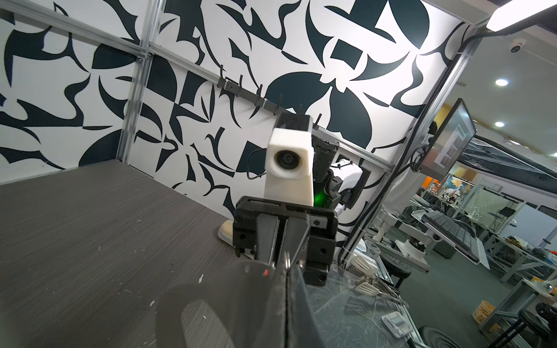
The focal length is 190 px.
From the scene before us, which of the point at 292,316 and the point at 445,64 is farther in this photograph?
the point at 445,64

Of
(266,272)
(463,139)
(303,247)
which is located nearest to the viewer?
(266,272)

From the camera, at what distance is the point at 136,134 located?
82.4cm

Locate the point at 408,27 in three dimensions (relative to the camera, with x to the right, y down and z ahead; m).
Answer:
(0.401, -0.424, 0.637)

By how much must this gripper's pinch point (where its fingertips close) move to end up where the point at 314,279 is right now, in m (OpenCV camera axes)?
(0.028, 0.049, 0.090)

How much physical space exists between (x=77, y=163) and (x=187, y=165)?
34.4cm

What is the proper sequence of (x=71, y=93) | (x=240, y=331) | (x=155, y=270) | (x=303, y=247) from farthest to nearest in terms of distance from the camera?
(x=71, y=93) > (x=155, y=270) > (x=303, y=247) > (x=240, y=331)

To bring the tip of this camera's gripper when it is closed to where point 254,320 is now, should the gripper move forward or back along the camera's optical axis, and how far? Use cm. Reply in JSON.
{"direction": "back", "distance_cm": 2.8}

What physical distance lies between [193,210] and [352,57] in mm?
766

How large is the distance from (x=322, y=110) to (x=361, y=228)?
17.86 inches

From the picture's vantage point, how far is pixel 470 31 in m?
0.61

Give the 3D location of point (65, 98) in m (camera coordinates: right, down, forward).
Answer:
(-0.657, -0.189, 0.579)

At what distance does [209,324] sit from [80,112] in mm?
727

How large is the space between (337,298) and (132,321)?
56.3cm

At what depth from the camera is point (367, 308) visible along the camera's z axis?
0.67 metres

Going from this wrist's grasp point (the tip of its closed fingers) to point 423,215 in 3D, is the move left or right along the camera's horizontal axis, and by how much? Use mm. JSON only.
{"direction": "right", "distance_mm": 408}

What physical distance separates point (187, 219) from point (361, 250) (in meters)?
0.74

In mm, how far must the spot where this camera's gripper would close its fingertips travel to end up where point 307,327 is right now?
33

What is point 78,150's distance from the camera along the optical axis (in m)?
0.67

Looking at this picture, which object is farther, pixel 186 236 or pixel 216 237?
pixel 216 237

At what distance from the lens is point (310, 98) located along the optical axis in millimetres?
715

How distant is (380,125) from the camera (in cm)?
70.7

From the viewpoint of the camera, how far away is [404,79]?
66.9 cm

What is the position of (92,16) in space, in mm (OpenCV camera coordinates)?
(-556, -400, 557)

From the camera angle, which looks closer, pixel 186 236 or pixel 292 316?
pixel 292 316

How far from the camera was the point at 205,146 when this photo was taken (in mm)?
806

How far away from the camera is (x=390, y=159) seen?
2.385 feet
